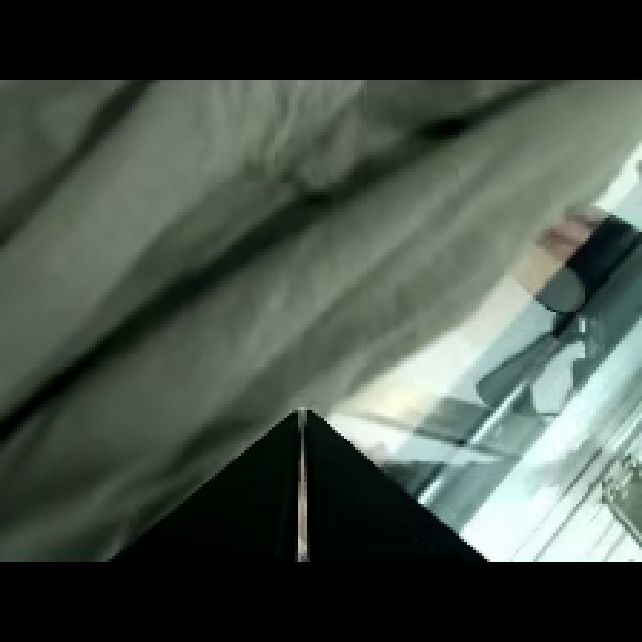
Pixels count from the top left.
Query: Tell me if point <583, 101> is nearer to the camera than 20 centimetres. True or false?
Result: false
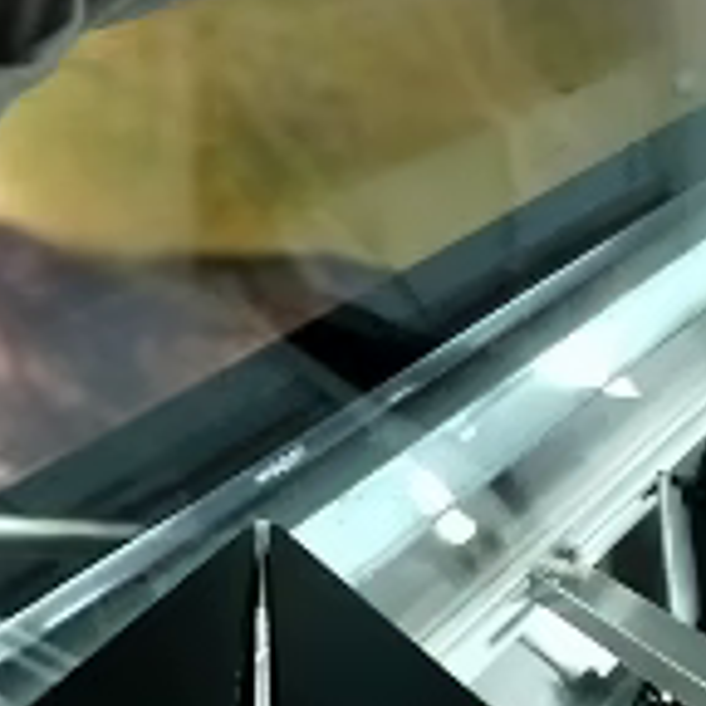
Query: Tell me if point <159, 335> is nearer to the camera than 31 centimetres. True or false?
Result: false
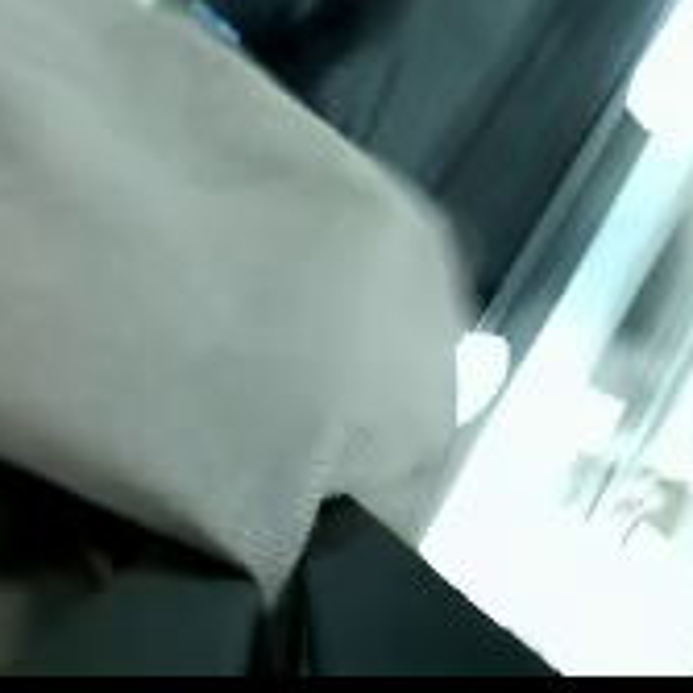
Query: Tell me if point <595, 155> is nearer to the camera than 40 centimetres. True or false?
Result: false
